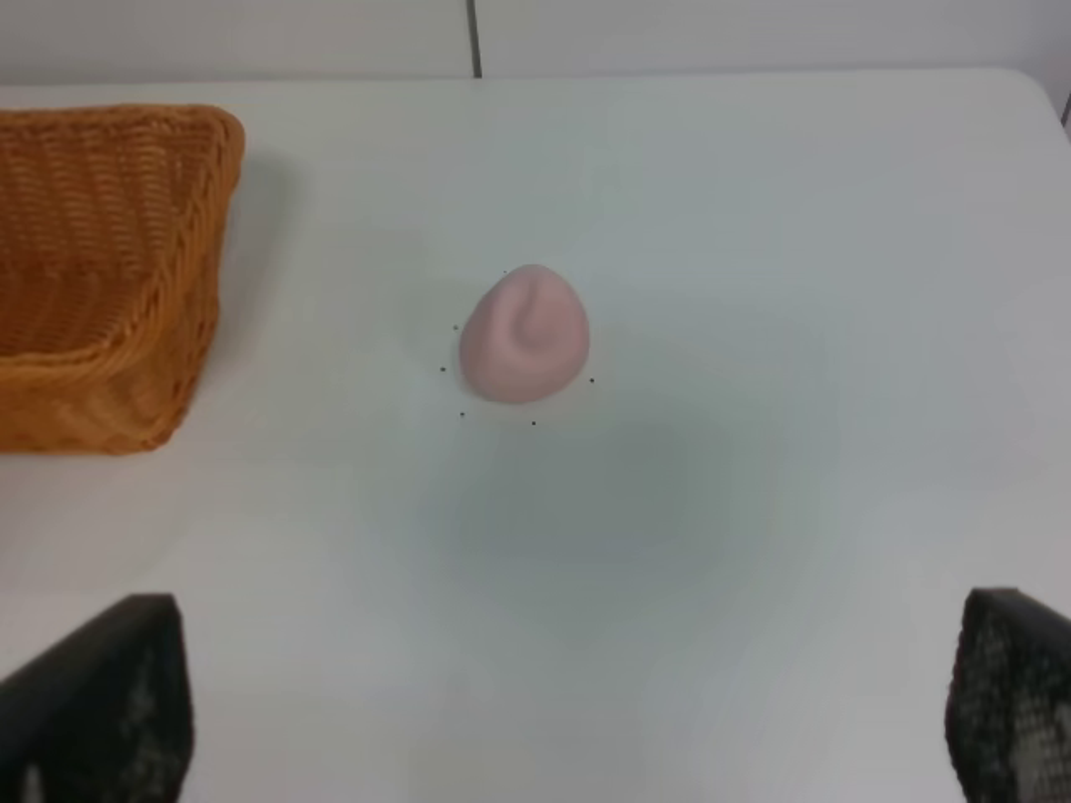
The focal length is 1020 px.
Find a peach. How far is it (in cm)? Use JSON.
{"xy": [522, 335], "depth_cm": 48.0}
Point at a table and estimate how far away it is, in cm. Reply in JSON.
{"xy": [787, 235], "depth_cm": 57.8}
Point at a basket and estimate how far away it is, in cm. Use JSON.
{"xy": [101, 285], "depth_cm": 56.3}
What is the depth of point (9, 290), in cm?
56.1
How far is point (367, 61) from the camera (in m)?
0.708
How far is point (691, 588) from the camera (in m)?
0.427
